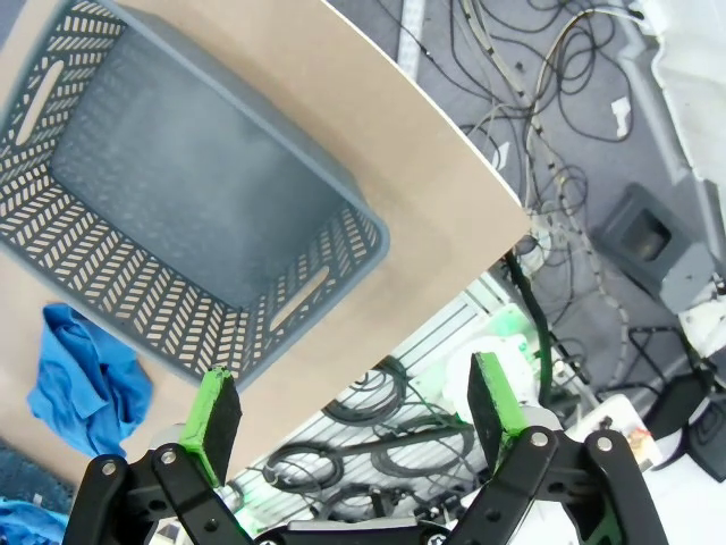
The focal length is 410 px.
camera depth of the garment at 86,379:
403 millimeters
camera-nearest of the point at 458,31 and the point at 710,279:
The point at 458,31
the point at 411,464 camera distance:
900 millimeters
